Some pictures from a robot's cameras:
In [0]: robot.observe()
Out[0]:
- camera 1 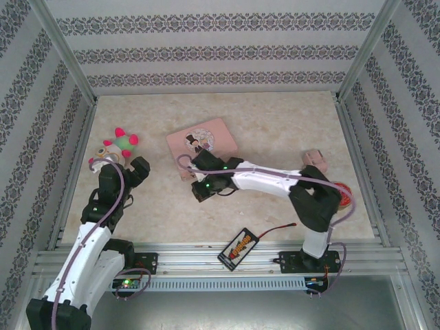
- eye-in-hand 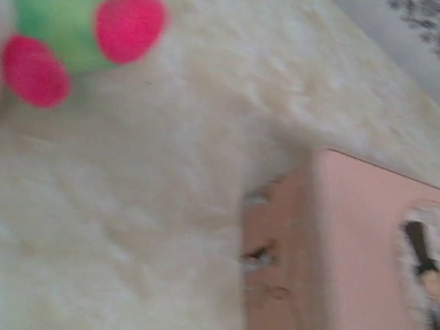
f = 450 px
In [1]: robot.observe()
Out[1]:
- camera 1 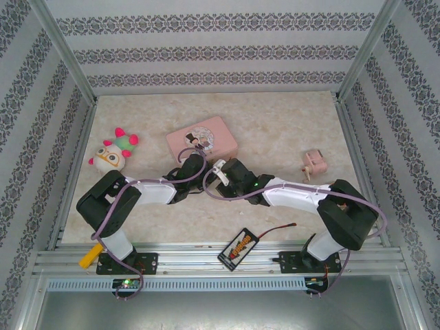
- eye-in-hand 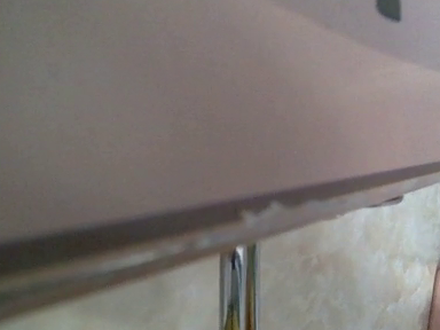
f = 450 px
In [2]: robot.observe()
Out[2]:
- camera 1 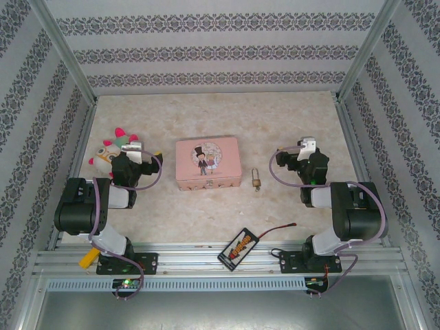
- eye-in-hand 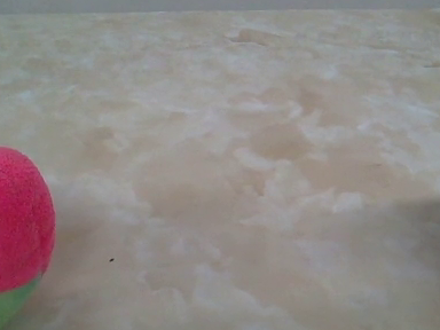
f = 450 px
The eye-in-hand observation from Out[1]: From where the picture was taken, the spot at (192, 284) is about 15.2 centimeters away.
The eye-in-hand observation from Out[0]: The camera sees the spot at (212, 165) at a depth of 34.3 centimeters.
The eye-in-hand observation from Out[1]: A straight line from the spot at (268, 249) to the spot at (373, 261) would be 12.0 centimeters long.
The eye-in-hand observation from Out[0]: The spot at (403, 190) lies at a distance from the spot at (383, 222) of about 4.0 centimeters.
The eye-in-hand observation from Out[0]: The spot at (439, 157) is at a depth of 54.6 centimeters.
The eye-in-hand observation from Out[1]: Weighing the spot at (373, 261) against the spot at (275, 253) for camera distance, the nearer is the spot at (275, 253).
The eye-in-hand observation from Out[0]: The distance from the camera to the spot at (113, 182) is 29.2 centimeters.
